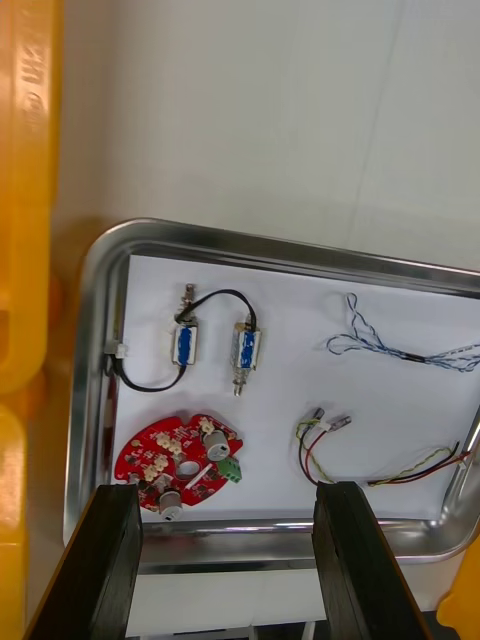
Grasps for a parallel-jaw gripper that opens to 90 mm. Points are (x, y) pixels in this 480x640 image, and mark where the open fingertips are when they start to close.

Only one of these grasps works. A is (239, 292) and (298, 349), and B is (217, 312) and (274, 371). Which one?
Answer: B

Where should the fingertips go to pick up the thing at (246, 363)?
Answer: [[217, 350], [270, 352]]

